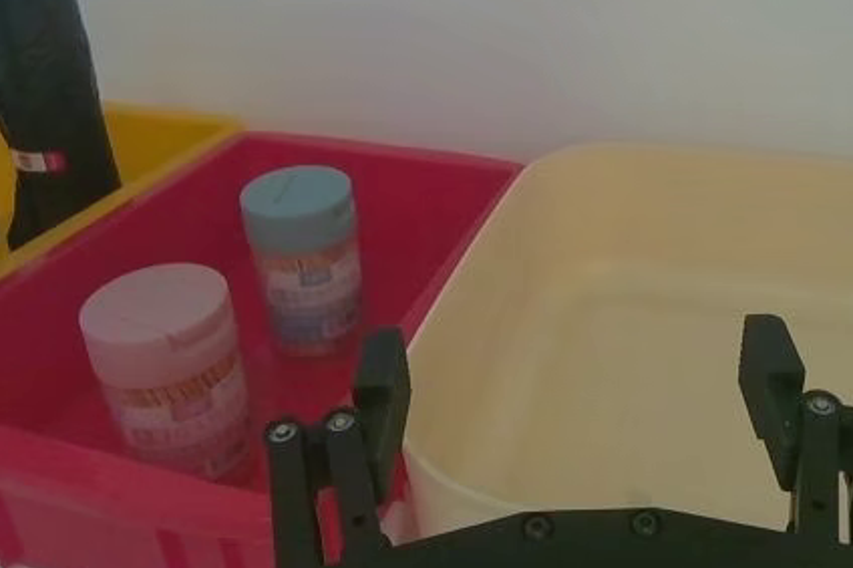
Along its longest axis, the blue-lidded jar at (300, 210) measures 9.0 centimetres.
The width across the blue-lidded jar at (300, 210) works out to 4.2 centimetres.
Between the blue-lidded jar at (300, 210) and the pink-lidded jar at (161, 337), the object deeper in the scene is the blue-lidded jar.
